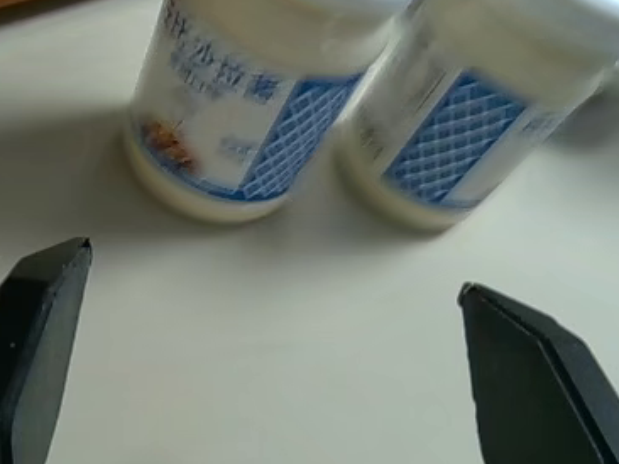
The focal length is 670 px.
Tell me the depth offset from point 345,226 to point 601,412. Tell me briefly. Something like -124 millimeters.
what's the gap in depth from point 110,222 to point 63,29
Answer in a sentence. Point 63,29 is farther by 37 millimeters.
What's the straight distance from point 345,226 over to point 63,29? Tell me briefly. About 110 millimeters, straight-line.
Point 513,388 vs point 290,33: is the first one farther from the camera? no
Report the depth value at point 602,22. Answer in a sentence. Its depth is about 171 millimeters.
